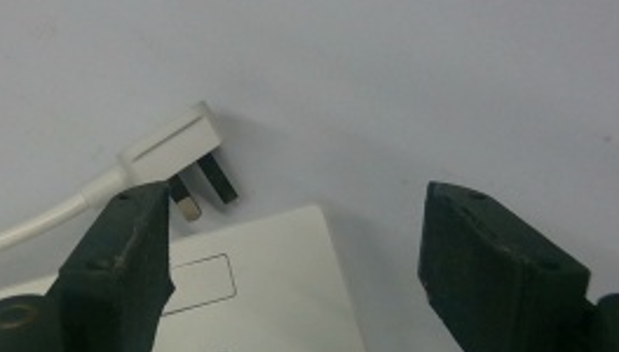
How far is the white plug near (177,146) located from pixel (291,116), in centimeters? 5.4 centimetres
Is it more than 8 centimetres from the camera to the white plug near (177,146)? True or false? true
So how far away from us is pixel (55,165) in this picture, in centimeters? 19.5 centimetres
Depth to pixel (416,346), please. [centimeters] 17.1 centimetres
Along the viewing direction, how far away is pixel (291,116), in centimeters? 19.9 centimetres
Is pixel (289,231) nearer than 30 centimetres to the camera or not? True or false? true
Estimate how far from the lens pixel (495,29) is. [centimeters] 20.9 centimetres
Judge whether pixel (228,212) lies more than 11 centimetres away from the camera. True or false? true
